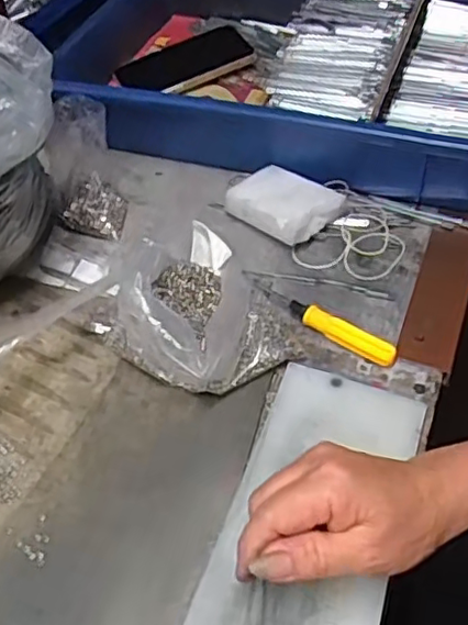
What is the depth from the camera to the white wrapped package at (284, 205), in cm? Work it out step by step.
Edges: (237, 182), (325, 226)
Actual size parallel to the image plane ~ 8.3 cm
Size in pixels = sqrt((325 - 237)**2 + (226 - 182)**2) = 98 px
Focal length ~ 670 px
Depth = focal length * actual size / size in pixels = 670 * 8.3 / 98 = 56.7 cm
